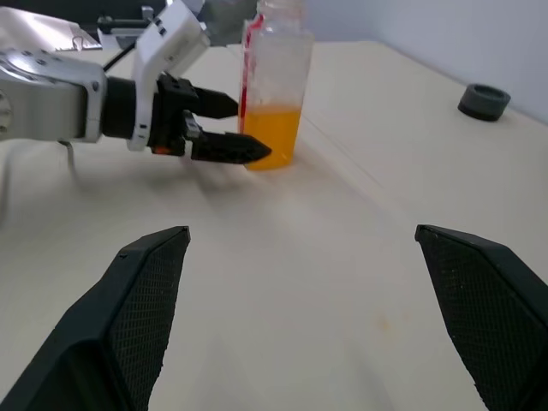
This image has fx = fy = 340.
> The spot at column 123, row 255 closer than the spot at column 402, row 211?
yes
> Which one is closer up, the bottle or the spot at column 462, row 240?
The spot at column 462, row 240, I think.
